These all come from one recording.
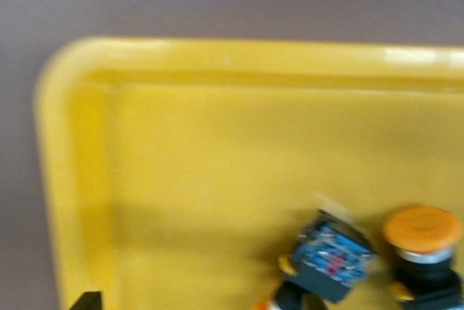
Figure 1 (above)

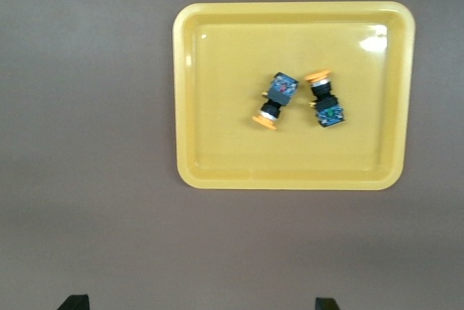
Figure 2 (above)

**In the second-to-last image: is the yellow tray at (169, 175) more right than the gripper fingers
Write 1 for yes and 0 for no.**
0

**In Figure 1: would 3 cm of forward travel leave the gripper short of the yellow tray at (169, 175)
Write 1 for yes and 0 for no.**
1

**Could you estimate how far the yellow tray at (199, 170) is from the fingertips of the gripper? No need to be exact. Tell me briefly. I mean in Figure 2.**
44 cm in a straight line.

